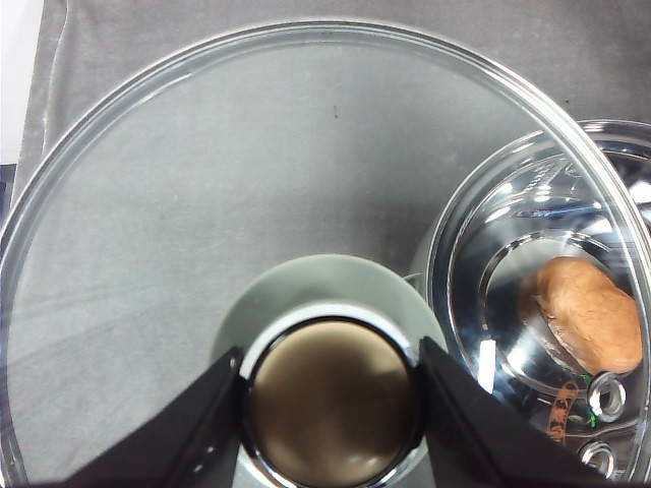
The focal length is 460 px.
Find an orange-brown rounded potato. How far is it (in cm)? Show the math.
Position in the image: (593, 319)
Edges: (561, 342), (619, 289)
Apparent size = sqrt((619 - 561)^2 + (342 - 289)^2) = 79 px
True size ≈ 5.5 cm
Depth = focal length * true size / apparent size = 460 * 5.5 / 79 = 32.0 cm
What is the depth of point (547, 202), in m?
0.372
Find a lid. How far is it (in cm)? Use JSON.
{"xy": [275, 144], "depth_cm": 50.1}
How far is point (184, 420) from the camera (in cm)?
7.1
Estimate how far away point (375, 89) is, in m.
0.506
